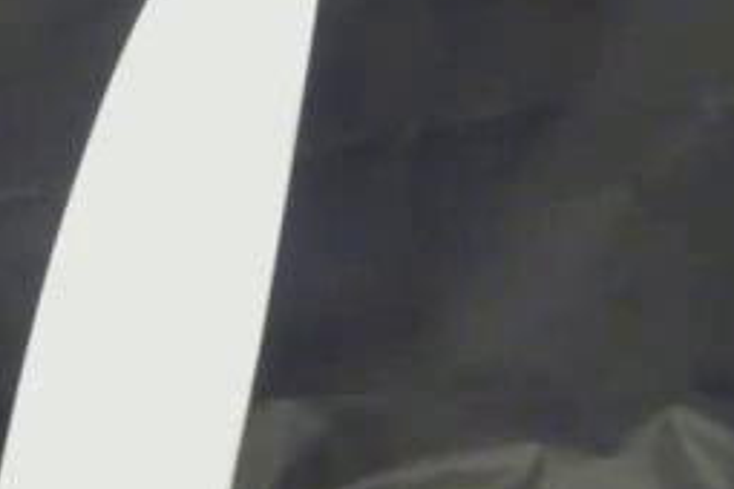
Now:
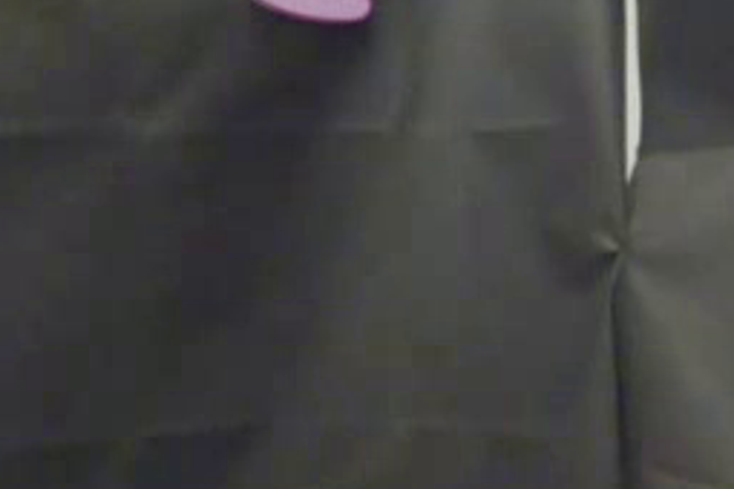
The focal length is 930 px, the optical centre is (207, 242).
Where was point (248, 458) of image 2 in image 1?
[550, 153]
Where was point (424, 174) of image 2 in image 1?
out of view
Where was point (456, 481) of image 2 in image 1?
out of view
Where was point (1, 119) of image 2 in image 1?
out of view
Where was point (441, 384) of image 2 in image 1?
out of view
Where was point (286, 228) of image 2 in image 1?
out of view
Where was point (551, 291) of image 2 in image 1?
out of view
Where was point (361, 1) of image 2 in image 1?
out of view
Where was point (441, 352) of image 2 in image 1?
out of view
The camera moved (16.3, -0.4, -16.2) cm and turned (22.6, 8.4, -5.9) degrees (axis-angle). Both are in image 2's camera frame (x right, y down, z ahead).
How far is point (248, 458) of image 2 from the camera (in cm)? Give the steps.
In image 1: (550, 153)
Lens distortion: too large to triangulate
Estimated depth ≈ 110.6 cm
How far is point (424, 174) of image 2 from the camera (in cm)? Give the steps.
In image 1: out of view, so can't triangulate
Estimated depth ≈ 106.1 cm
